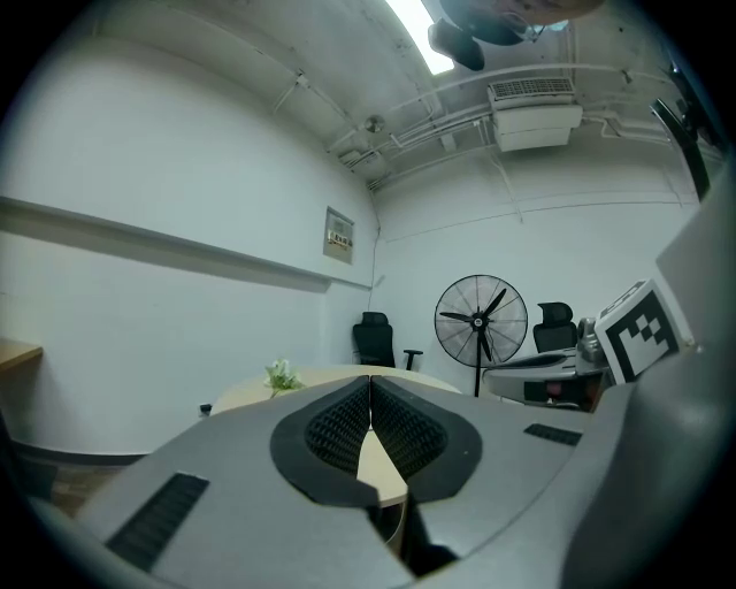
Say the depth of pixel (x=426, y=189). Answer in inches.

Depth: 83.8 inches.

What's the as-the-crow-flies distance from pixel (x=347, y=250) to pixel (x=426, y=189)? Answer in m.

I'd say 1.393 metres.

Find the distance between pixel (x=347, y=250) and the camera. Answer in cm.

The camera is 201.3 centimetres from pixel (x=347, y=250).

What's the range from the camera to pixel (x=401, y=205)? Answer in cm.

232.5 centimetres, roughly.

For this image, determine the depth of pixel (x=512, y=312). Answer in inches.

It's roughly 46.2 inches from the lens.

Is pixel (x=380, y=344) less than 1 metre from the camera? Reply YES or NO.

NO

